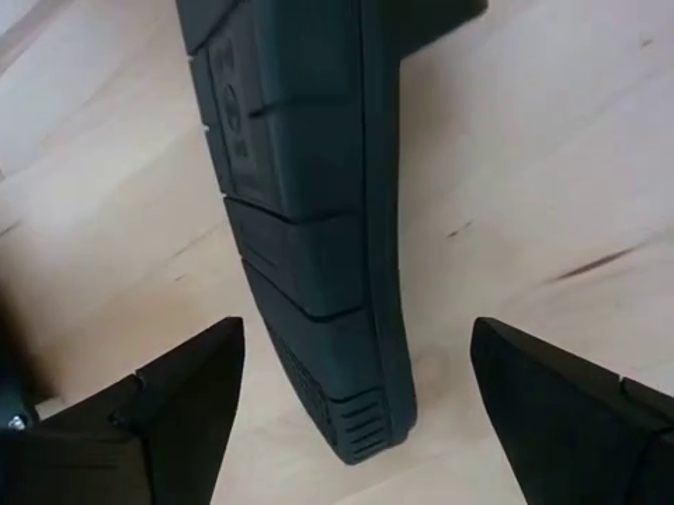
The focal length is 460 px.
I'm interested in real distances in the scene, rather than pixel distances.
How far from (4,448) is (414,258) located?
0.177 m

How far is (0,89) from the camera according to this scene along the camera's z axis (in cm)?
24.2

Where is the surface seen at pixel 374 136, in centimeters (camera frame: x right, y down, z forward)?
(0.8, -2.7, 10.8)

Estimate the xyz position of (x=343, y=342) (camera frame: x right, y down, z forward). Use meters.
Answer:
(0.001, 0.024, 0.123)

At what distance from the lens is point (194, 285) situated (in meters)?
0.223

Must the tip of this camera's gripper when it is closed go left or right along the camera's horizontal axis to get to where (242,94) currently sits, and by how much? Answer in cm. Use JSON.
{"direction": "left", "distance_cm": 2.7}

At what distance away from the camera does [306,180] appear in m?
0.108

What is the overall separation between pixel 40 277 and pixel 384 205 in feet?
0.736

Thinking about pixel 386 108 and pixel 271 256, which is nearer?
pixel 386 108

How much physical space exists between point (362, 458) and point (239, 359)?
0.073 metres

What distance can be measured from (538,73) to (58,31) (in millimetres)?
237

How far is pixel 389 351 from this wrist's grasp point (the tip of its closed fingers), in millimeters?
24

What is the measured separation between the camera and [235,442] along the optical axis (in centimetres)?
22.4

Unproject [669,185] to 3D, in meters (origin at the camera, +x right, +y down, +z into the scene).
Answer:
(0.123, -0.025, 0.177)

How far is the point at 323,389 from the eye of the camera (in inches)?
5.26

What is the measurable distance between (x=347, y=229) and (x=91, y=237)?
18.2 cm

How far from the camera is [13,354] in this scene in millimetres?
252

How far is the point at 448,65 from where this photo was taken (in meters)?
0.191

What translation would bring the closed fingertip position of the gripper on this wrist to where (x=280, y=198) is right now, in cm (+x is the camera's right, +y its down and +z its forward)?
(-1.6, -3.4, 0.3)

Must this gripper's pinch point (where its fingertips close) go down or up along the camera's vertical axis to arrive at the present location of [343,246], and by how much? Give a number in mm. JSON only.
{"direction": "up", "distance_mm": 22}

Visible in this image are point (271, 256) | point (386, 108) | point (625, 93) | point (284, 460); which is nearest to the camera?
point (386, 108)

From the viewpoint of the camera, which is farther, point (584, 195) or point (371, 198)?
point (584, 195)

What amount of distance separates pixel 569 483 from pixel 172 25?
0.778 feet

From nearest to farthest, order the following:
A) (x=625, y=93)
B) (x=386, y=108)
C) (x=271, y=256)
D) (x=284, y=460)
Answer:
(x=386, y=108)
(x=271, y=256)
(x=625, y=93)
(x=284, y=460)

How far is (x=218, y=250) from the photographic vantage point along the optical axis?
21.9cm

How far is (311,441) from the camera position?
215mm

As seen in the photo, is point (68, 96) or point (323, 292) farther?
point (68, 96)
